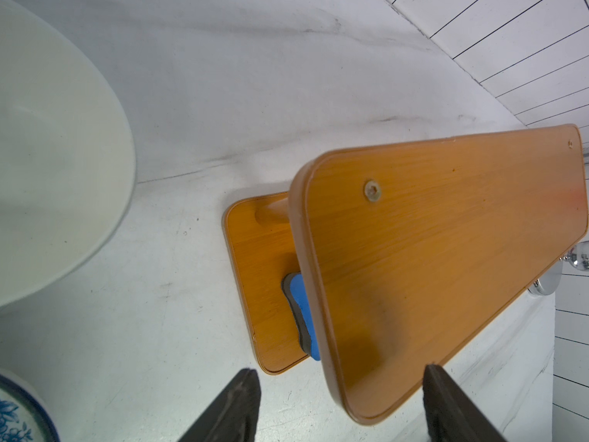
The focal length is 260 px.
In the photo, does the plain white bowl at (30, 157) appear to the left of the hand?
Yes.
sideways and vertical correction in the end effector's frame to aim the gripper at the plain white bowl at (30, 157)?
Left: 16.8 cm, up: 5.7 cm.
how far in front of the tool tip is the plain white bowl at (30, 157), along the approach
About 8.3 cm.
